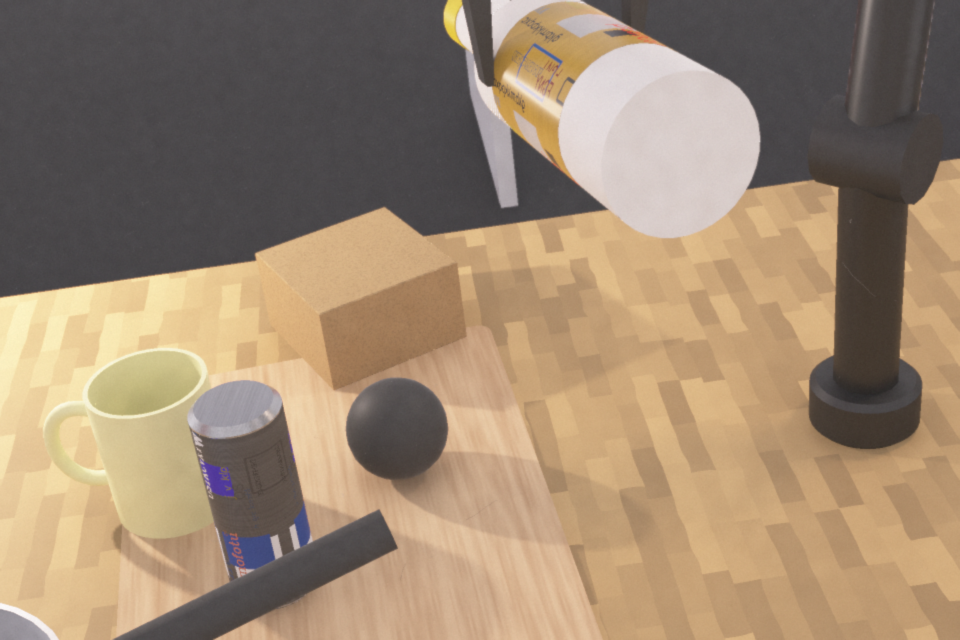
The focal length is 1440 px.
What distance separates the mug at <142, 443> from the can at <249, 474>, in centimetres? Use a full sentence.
Taking depth into account, the mug at <142, 443> and the can at <249, 474> are 11.6cm apart.
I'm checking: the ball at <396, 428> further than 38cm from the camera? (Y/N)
Y
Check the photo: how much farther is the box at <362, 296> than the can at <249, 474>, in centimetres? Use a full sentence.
The range offset of the box at <362, 296> beyond the can at <249, 474> is 22.7cm.
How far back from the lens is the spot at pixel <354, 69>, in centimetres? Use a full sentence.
The camera sees the spot at pixel <354, 69> at a depth of 387.2cm.
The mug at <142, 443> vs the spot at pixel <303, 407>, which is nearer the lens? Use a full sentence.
The mug at <142, 443> and the spot at pixel <303, 407> differ in depth, and the closer of them is the mug at <142, 443>.
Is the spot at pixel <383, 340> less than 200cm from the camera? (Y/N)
Y
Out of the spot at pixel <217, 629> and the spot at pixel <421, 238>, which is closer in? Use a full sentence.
Of the two, the spot at pixel <217, 629> and the spot at pixel <421, 238>, the one nearest the camera is the spot at pixel <217, 629>.
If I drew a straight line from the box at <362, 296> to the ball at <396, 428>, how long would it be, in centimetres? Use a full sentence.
Between the box at <362, 296> and the ball at <396, 428>, the distance is 14.9cm.
